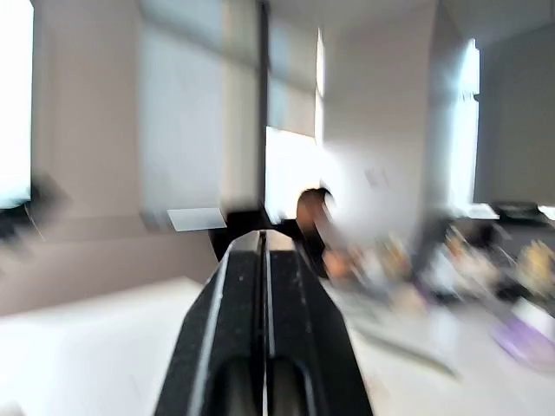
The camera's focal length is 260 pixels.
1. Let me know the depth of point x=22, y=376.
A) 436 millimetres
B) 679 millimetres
A) 436 millimetres
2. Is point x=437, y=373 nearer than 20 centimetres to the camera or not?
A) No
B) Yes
A) No
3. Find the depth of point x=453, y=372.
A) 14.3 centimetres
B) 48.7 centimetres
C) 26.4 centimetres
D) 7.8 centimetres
B) 48.7 centimetres
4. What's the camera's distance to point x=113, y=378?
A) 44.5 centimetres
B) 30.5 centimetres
A) 44.5 centimetres
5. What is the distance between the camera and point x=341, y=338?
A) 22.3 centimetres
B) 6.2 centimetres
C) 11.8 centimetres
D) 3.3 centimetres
B) 6.2 centimetres
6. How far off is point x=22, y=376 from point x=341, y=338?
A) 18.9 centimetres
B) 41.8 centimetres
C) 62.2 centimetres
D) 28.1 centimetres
C) 62.2 centimetres
